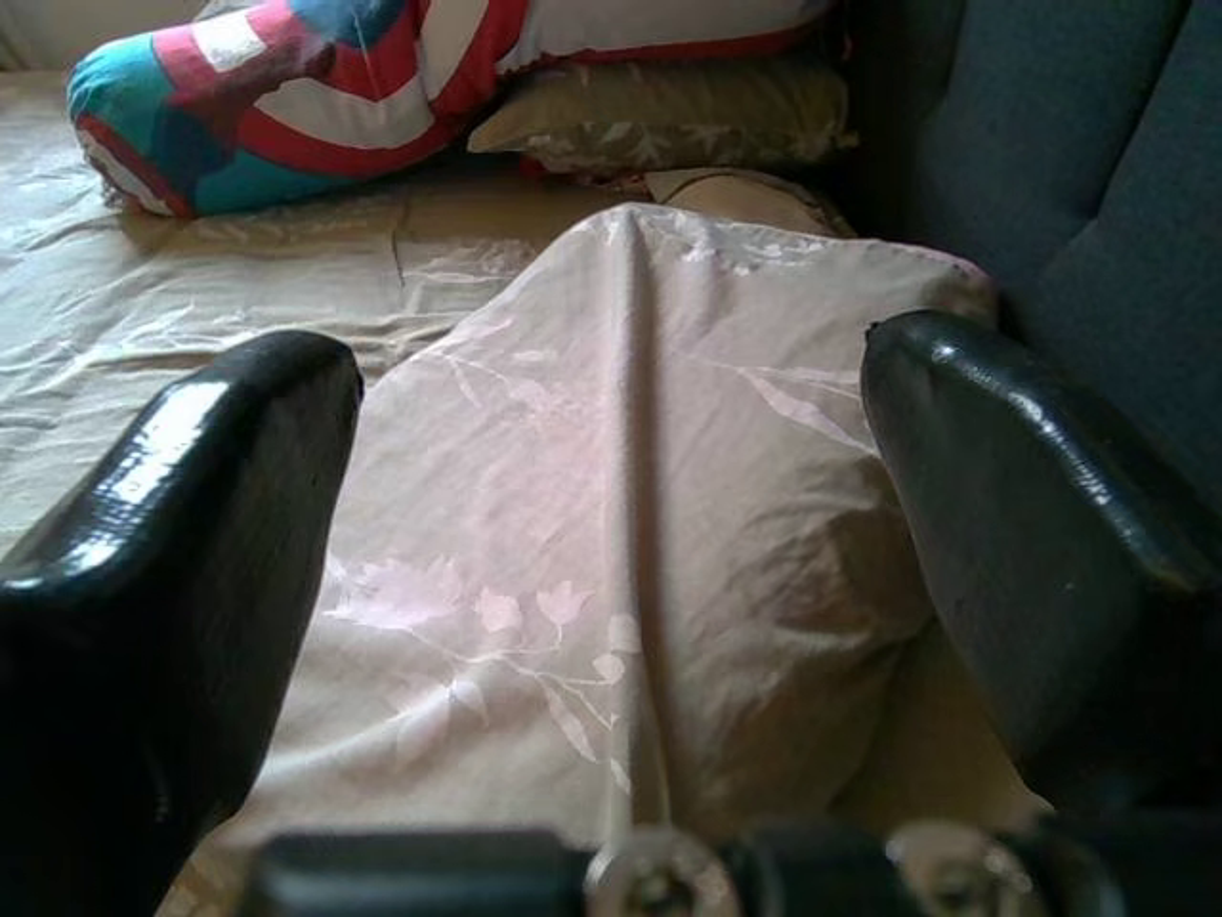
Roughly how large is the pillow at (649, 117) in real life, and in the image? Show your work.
Real size ~ 40.1 cm
Opposite edges: (479, 125), (847, 109)
Size in pixels = sqrt((847 - 479)**2 + (125 - 109)**2) = 368 px
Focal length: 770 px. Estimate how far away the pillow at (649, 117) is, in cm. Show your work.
Distance from the camera = focal length * real size / size in pixels = 770 * 40.1 / 368 = 83.9 cm
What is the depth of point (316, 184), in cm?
87.1
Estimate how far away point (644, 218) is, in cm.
64.1
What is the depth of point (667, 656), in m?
0.32
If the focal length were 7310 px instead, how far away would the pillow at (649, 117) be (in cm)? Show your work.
Distance from the camera = focal length * real size / size in pixels = 7310 * 40.1 / 368 = 796.6 cm
